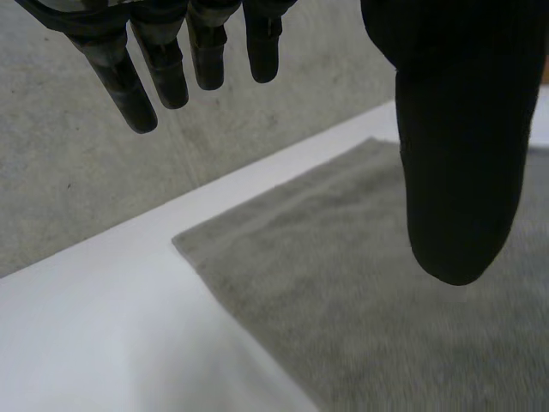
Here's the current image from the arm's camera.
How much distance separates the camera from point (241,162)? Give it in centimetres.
Close to 73.9 centimetres.
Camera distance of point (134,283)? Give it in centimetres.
Maybe 41.1 centimetres.
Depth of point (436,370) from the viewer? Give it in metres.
Around 0.204 metres.
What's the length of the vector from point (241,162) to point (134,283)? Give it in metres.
roughly 0.393 metres
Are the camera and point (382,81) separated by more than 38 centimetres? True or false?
True.
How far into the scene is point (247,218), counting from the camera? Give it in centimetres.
46.7 centimetres from the camera.
